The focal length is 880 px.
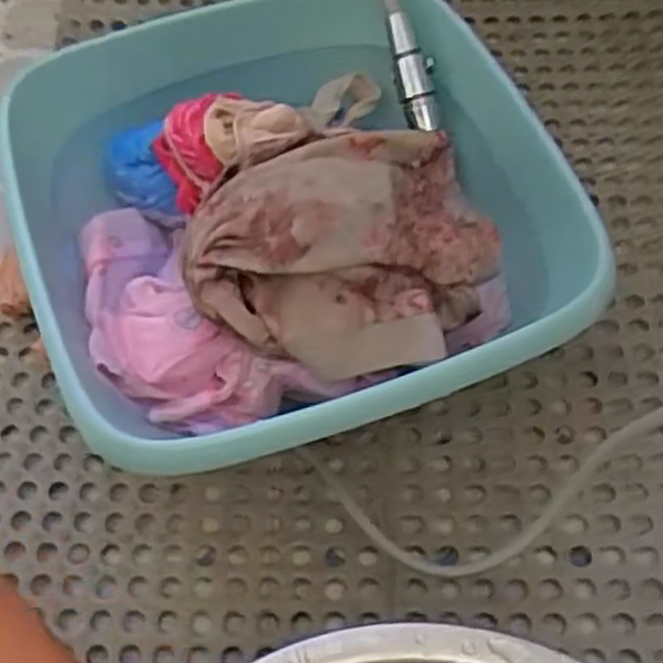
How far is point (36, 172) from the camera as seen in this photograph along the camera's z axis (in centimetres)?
61.9

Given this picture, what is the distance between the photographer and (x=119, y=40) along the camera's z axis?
608 mm

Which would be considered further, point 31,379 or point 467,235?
point 31,379

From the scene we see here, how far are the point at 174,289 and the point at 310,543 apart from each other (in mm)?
177

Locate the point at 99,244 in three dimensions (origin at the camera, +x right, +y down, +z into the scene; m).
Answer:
(-0.148, -0.055, 0.562)

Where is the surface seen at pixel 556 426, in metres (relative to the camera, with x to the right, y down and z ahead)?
(0.147, 0.062, 0.579)

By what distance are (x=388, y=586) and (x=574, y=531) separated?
0.119 meters

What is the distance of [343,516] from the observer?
21.69 inches

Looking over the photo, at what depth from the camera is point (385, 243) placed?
1.506ft

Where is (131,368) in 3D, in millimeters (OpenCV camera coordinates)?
(-113, 21, 497)

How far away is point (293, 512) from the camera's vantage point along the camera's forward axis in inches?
21.86

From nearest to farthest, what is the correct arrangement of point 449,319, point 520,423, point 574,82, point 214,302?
1. point 214,302
2. point 449,319
3. point 520,423
4. point 574,82

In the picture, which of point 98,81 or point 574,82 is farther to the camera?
point 574,82

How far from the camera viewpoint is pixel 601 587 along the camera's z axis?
523 mm

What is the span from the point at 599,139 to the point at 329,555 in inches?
15.96

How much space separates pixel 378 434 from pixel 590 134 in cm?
32.5

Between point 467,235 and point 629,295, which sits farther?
point 629,295

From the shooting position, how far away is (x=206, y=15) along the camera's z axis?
24.58 inches

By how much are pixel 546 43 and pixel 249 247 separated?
453mm

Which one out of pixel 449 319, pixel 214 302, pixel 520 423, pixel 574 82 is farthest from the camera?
pixel 574 82

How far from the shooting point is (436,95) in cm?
63.5

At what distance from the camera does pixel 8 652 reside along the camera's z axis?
0.306m

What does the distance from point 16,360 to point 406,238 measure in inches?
11.93
